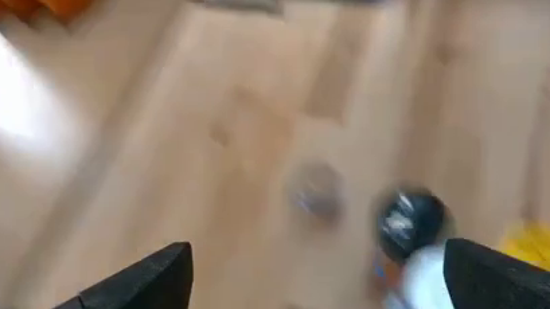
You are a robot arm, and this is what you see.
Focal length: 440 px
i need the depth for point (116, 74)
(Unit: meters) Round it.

about 0.30m

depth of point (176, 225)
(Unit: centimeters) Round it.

about 40cm

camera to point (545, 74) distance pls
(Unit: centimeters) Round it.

about 43cm

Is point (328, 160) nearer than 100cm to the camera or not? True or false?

true

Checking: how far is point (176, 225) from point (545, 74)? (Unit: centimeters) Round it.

about 38cm

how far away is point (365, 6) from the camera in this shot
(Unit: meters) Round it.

about 0.51m

